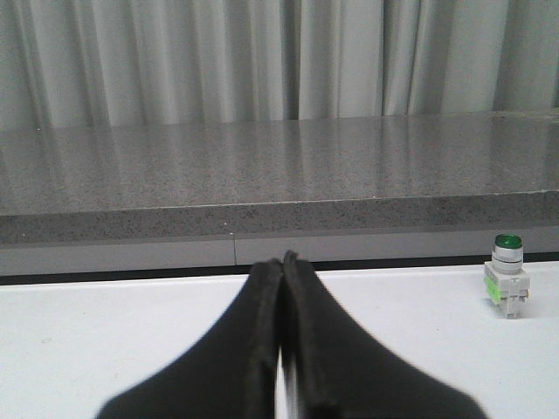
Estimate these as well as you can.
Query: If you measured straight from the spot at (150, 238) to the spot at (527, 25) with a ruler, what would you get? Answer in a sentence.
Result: The distance separating the spot at (150, 238) and the spot at (527, 25) is roughly 112.1 cm.
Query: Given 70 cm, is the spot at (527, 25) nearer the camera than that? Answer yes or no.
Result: No
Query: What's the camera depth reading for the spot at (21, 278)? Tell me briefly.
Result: The depth at the spot at (21, 278) is 54.6 cm.
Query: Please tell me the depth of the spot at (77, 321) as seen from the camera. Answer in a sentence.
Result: From the viewpoint of this photo, the spot at (77, 321) is 46.5 cm away.
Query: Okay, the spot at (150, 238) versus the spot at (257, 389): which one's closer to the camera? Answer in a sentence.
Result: In the depth comparison of the spot at (150, 238) and the spot at (257, 389), the closer one is the spot at (257, 389).
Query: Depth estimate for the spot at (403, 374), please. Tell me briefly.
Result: The depth at the spot at (403, 374) is 6.6 cm.
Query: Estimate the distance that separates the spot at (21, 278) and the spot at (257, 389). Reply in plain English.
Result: Straight-line distance, the spot at (21, 278) to the spot at (257, 389): 58.6 cm.
